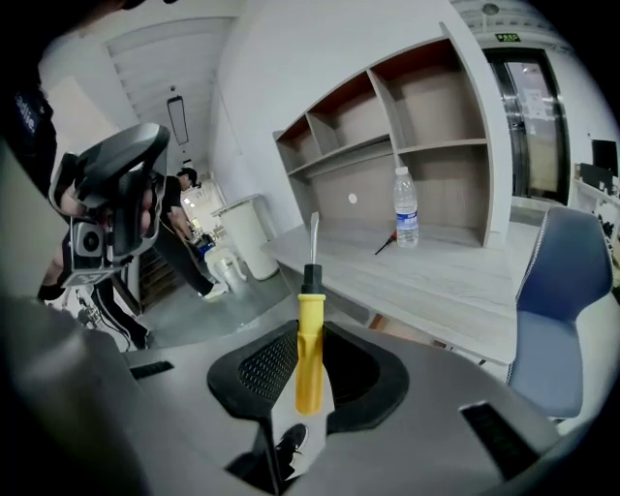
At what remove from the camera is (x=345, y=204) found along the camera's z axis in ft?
2.41

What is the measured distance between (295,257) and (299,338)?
464 millimetres

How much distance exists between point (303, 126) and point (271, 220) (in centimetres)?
111.7

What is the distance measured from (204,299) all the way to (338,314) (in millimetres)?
1369

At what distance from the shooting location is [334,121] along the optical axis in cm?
51.3

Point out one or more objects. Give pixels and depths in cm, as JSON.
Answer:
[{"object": "yellow-handled screwdriver", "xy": [308, 342], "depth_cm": 9.8}, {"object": "drawer", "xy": [387, 325], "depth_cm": 34.4}]

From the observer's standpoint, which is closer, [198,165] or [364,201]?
[364,201]

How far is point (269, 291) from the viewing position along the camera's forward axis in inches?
45.02

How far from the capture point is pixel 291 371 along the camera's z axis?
0.289 ft

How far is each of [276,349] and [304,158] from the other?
89.2 cm

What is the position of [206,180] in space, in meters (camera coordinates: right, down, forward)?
(-3.079, -2.022, 3.567)

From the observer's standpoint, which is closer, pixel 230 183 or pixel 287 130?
pixel 287 130

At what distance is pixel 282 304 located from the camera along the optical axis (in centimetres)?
97.3

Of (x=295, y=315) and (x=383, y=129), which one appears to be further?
(x=295, y=315)

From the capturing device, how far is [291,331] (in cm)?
9.1

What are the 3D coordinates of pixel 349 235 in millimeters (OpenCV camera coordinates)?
(154, -51, 572)

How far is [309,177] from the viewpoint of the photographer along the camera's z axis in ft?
2.68

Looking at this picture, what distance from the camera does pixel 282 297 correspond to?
1031mm
